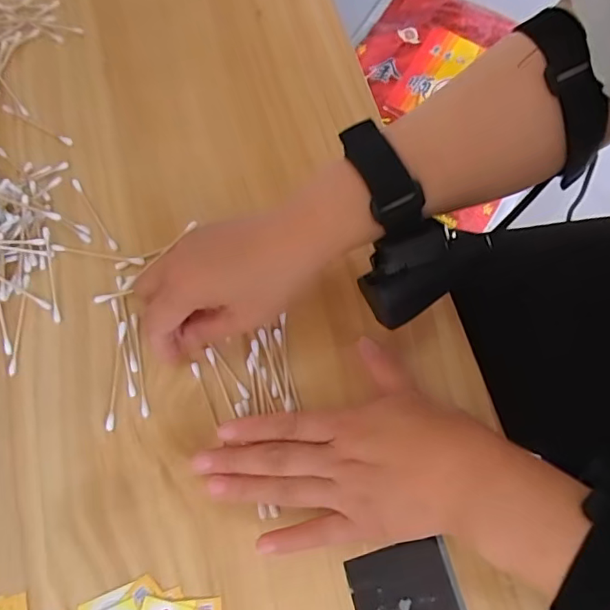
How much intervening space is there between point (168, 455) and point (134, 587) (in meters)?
0.074

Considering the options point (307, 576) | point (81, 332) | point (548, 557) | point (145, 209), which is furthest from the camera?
point (145, 209)

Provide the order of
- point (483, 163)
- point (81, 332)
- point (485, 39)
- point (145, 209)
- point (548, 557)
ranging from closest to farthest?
1. point (548, 557)
2. point (483, 163)
3. point (81, 332)
4. point (145, 209)
5. point (485, 39)

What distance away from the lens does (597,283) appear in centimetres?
38.7

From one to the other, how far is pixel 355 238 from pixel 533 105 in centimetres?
10.9

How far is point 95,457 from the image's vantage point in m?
0.325

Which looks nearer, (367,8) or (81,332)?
(81,332)

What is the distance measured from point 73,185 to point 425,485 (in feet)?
1.075

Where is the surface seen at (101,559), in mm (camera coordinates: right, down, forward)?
(-120, 150, 304)

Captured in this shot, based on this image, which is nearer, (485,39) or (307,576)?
(307,576)

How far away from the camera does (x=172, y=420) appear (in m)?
0.332

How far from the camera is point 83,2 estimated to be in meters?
0.450

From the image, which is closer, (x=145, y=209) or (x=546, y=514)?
(x=546, y=514)

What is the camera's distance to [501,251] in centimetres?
41.6

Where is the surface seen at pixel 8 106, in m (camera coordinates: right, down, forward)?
(-0.244, -0.164, 0.425)

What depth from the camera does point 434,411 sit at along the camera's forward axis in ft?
0.937

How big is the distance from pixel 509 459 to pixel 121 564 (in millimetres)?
228

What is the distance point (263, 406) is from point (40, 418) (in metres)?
0.145

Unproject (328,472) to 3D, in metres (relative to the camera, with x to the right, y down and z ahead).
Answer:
(0.013, 0.093, 0.287)

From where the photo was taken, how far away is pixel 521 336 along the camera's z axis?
405 millimetres

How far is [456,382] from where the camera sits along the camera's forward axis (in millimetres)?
340

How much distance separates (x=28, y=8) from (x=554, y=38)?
44.9 cm

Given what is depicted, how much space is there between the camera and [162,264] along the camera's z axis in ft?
1.002
